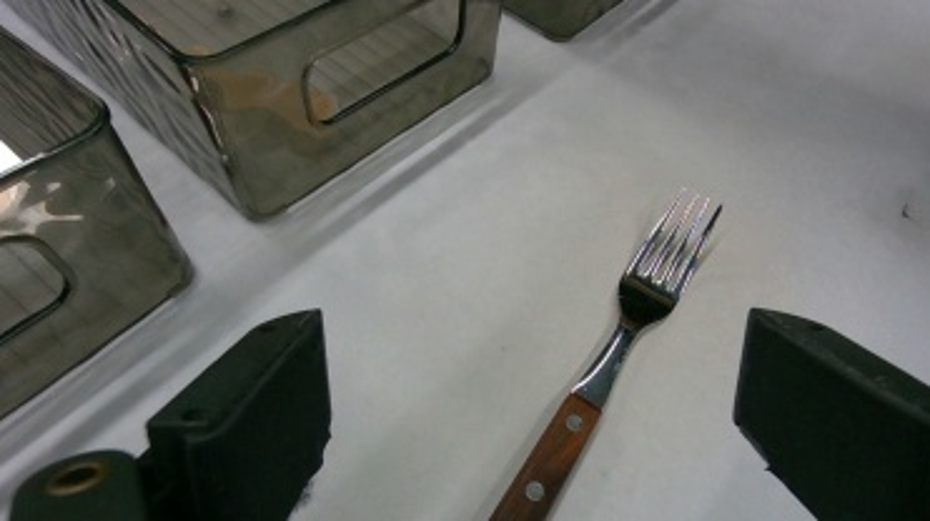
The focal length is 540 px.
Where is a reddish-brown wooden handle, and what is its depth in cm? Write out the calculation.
Position in the image: (522, 507)
Edges: (504, 494), (544, 519)
Size in the image = √((544 - 504)² + (519 - 494)²) = 47 px
Real size ≈ 1.5 cm
Depth = focal length · real size / size in the image = 540 · 1.5 / 47 = 17.2 cm
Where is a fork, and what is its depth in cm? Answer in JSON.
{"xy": [665, 259], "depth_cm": 23.3}
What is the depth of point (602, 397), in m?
0.194
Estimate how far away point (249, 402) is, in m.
0.070
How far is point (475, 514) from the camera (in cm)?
17.2
